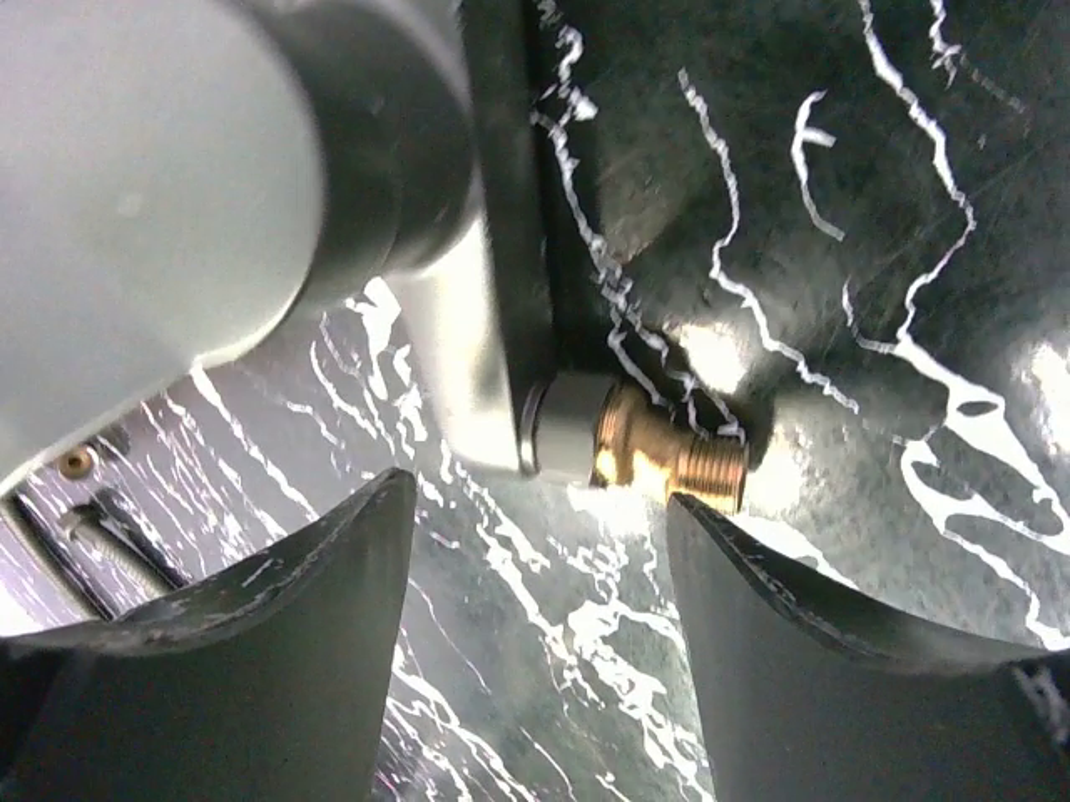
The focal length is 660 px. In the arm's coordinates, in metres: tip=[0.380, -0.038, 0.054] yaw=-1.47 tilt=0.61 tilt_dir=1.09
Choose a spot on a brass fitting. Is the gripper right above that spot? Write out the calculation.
Brass fitting: pixel (644, 455)
Spot straight below the gripper: (559, 465)
Offset right in the image ≈ 0.017 m
Offset up in the image ≈ 0.001 m
Image right, in the arm's axes = (cos(yaw), sin(yaw)) = (cos(-1.47), sin(-1.47)) = (0.101, -0.995)
Image up, in the arm's axes = (-sin(yaw), cos(yaw)) = (0.995, 0.101)
Move = offset right × image right + offset up × image up = 0.017 × (0.101, -0.995) + 0.001 × (0.995, 0.101) = (0.003, -0.017) m
Target = tip + move = (0.380, -0.038) + (0.003, -0.017) = (0.383, -0.055) m
Length of the move = √(0.003² + (-0.017)²) = 0.017 m
Lined up (within 0.02 m)? 0.017 < 0.02, so yes
